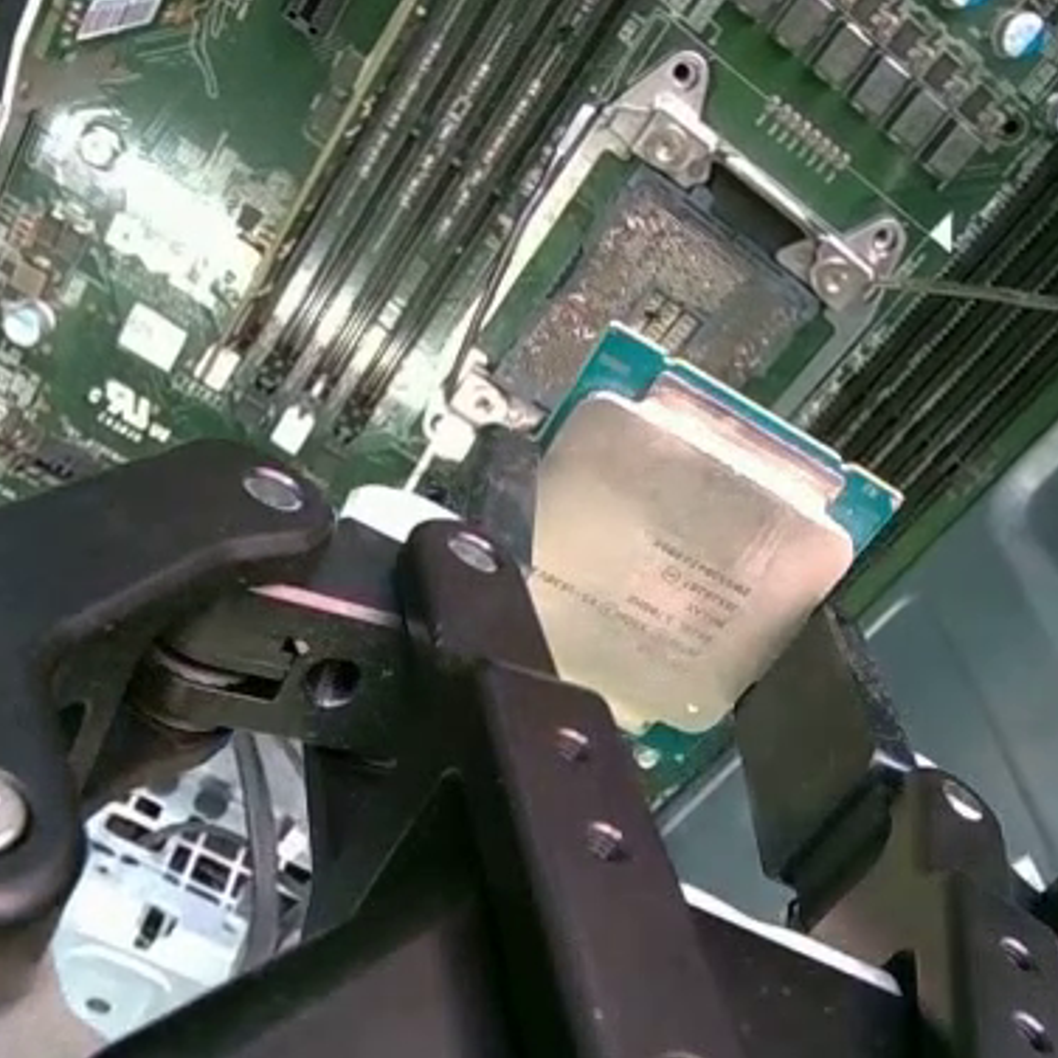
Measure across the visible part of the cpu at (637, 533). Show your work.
True size ~ 4.2 cm
Opposite edges: (536, 471), (795, 631)
Apparent size = sqrt((795 - 536)**2 + (631 - 471)**2) = 304 px
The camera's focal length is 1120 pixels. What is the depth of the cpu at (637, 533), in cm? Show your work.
Distance from the camera = focal length * true size / apparent size = 1120 * 4.2 / 304 = 15.5 cm
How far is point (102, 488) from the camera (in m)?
0.092
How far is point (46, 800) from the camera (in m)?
0.064
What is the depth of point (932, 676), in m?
0.261
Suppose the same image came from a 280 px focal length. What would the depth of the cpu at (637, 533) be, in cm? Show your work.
Distance from the camera = focal length * true size / apparent size = 280 * 4.2 / 304 = 3.9 cm
